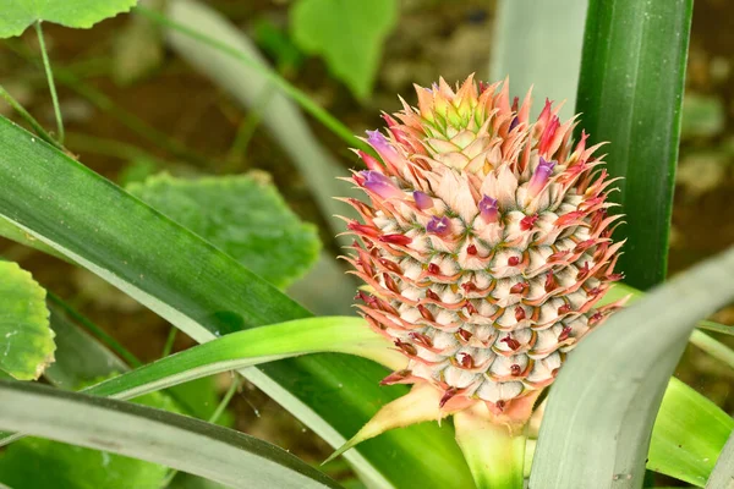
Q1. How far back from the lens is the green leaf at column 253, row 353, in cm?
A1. Along the camera's viewing axis, the green leaf at column 253, row 353 is 36.9cm out.

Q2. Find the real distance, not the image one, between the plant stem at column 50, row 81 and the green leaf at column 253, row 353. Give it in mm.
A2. In the real scene, the plant stem at column 50, row 81 and the green leaf at column 253, row 353 are separated by 121mm, point to point.

